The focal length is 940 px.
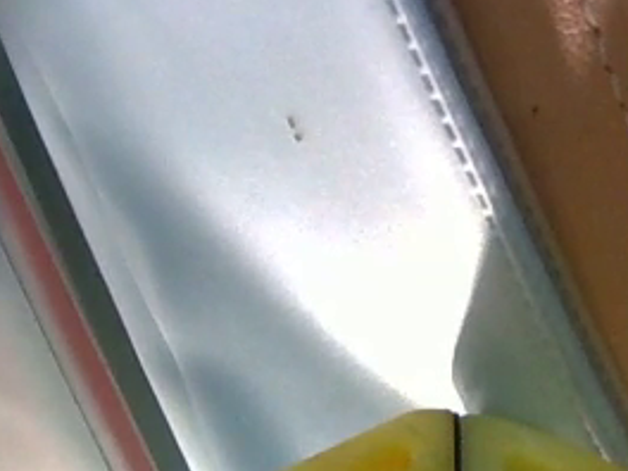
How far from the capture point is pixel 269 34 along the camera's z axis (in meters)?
0.080

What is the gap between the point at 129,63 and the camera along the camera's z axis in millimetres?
93

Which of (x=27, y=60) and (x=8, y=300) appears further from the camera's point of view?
(x=8, y=300)

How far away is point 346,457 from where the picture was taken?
83 mm

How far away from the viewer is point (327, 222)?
0.087 meters

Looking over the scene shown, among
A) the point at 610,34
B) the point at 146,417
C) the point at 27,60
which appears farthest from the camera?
the point at 146,417

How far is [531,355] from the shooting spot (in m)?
0.081

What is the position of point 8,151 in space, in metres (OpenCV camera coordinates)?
(-0.035, -0.010, 0.114)

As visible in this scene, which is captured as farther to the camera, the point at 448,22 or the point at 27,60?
the point at 27,60

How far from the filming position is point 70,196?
0.112m

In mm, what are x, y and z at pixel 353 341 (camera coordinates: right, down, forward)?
(4, 10, 94)

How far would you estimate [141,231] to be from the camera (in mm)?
106

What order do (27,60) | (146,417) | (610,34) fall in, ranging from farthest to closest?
(146,417)
(27,60)
(610,34)

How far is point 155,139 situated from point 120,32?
0.011m

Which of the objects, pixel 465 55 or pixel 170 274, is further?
pixel 170 274

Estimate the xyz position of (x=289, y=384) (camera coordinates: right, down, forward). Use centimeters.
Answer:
(-0.2, 1.6, 10.4)

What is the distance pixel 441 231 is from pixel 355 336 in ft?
0.060

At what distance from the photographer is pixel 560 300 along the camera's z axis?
7.7 centimetres

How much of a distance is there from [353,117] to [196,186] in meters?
0.023

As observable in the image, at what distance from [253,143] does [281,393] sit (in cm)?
3.1

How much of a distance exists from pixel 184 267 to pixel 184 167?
0.013m

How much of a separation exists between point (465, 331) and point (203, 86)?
0.033 metres

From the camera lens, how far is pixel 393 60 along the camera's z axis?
0.240 feet
